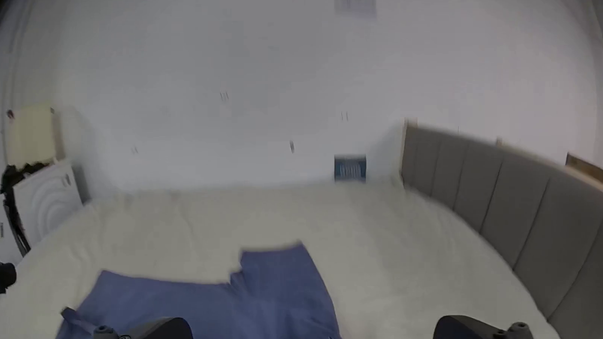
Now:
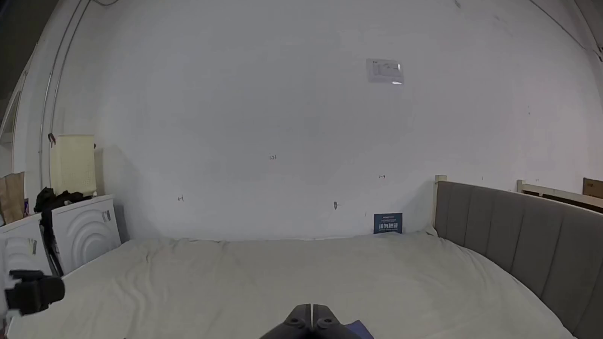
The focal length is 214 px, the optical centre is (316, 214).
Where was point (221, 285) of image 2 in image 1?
[162, 237]
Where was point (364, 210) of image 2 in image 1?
[324, 152]
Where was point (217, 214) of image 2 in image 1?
[170, 162]
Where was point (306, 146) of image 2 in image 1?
[260, 84]
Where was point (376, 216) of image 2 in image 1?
[337, 159]
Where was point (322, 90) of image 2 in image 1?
[282, 24]
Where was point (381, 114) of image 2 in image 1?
[347, 50]
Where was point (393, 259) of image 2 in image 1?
[349, 206]
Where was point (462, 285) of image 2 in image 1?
[422, 242]
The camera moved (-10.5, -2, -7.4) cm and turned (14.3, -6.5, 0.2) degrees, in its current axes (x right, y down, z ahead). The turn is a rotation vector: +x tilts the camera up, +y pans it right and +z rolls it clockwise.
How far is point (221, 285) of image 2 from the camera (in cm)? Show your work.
Match in image 1: (162, 237)
Lens distortion: too large to triangulate
Depth ≈ 66.6 cm
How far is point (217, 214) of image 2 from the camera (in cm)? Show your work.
Match in image 1: (170, 162)
Lens distortion: too large to triangulate
Depth ≈ 120.6 cm
